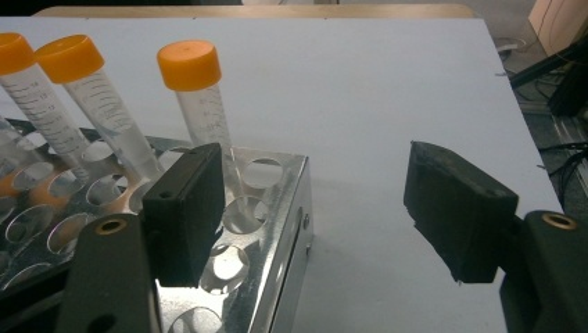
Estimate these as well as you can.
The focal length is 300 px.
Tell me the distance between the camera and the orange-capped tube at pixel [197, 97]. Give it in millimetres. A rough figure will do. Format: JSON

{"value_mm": 115}

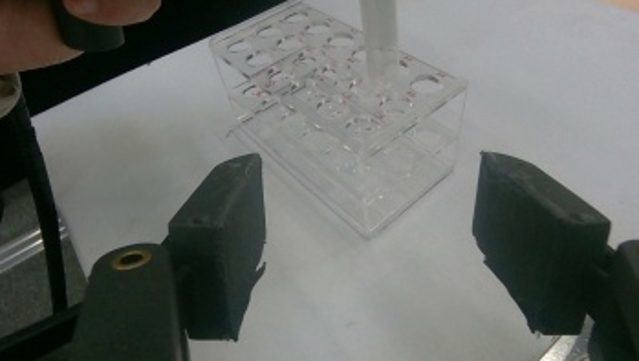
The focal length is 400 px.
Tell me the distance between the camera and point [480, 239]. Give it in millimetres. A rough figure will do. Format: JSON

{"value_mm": 99}

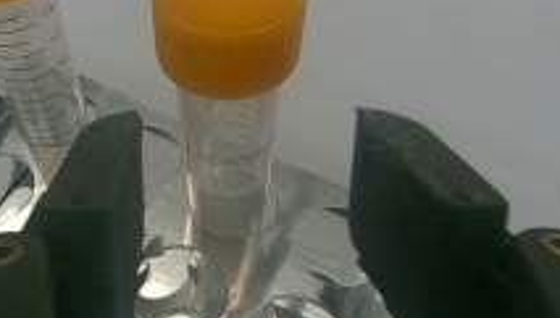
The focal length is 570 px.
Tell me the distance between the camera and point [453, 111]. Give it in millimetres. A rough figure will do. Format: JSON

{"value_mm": 249}

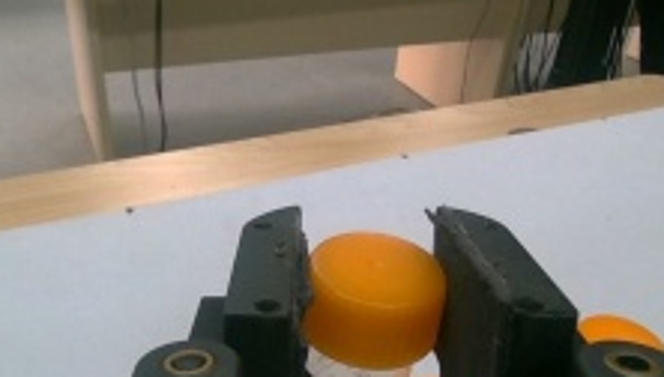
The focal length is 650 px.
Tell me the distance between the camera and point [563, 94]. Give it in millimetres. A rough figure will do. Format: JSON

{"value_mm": 664}

